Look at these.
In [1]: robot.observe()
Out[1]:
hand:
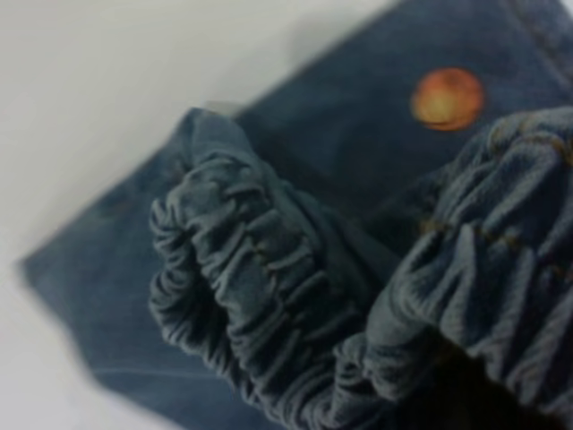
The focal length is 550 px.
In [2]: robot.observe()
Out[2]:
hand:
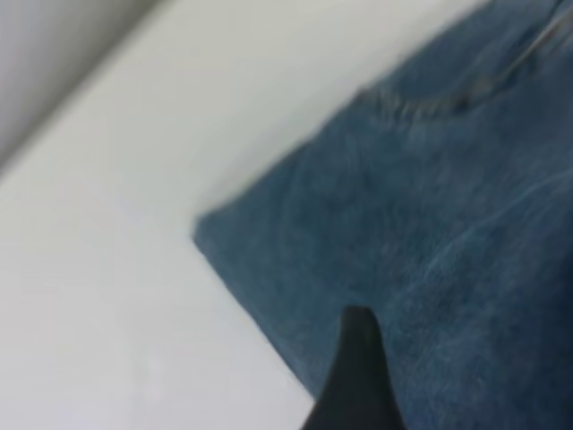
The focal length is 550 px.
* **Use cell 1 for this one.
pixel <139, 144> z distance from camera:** 37.4 centimeters
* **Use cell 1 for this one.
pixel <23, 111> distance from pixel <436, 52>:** 28.0 centimeters
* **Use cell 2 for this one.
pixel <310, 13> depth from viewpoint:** 36.2 centimeters
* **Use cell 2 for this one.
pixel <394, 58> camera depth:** 34.2 centimeters
